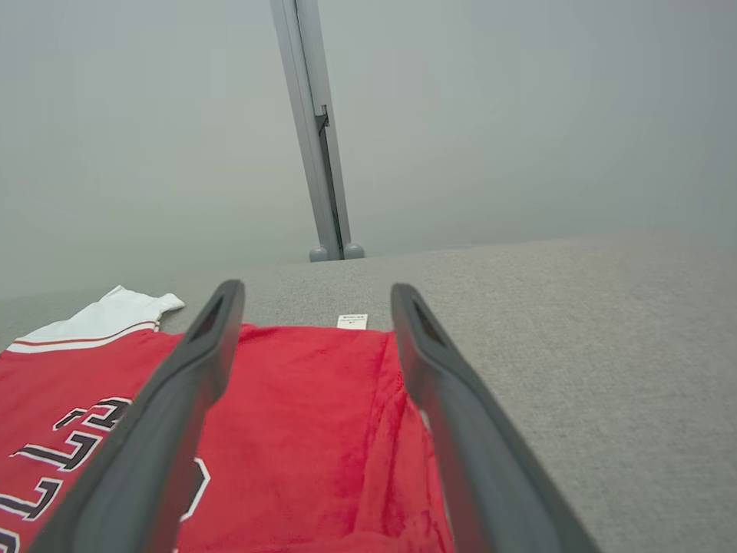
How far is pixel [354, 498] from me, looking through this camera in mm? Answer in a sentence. The camera depth at pixel [354, 498] is 187 mm.
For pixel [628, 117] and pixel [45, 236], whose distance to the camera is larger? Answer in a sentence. Measured from the camera, the farther of pixel [628, 117] and pixel [45, 236] is pixel [45, 236].
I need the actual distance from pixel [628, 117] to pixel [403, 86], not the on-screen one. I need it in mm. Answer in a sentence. The actual distance between pixel [628, 117] and pixel [403, 86] is close to 346 mm.
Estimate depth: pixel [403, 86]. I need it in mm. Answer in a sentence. In this image, the depth of pixel [403, 86] is roughly 583 mm.
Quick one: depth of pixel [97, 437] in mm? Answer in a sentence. From the viewpoint of this photo, pixel [97, 437] is 229 mm away.
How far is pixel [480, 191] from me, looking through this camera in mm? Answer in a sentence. Pixel [480, 191] appears at a camera distance of 669 mm.
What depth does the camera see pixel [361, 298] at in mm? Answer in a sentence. From the viewpoint of this photo, pixel [361, 298] is 353 mm away.
